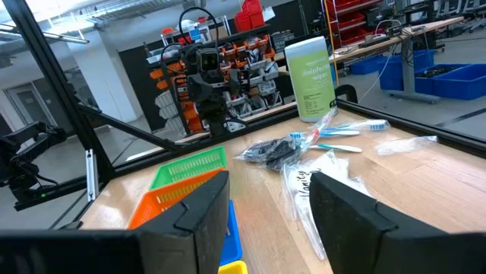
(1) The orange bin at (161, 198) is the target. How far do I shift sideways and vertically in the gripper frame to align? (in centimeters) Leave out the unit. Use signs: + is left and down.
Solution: [15.8, 19.4]
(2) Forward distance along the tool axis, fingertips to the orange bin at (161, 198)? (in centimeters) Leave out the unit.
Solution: 27.4
